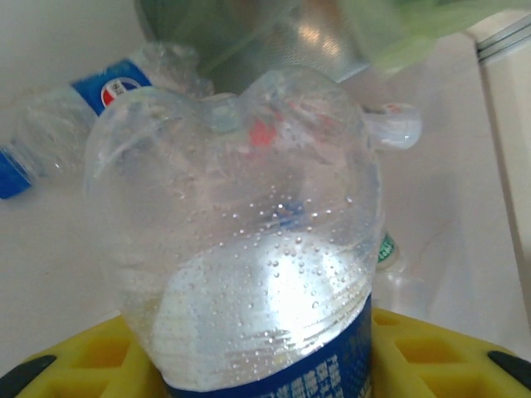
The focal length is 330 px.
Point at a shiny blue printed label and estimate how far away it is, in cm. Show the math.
Pixel: (120, 78)
Opposite edges: (85, 99), (138, 68)
Span in the image = √((138 − 85)² + (99 − 68)²) = 61 px
Real span ≈ 4.0 cm
Depth = focal length × real span ÷ span in the image = 330 × 4.0 ÷ 61 = 21.6 cm
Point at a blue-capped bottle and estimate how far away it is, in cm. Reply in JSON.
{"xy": [45, 149], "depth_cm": 20.1}
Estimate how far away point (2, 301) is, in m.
0.20
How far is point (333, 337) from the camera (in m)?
0.05
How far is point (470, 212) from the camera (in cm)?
51.3
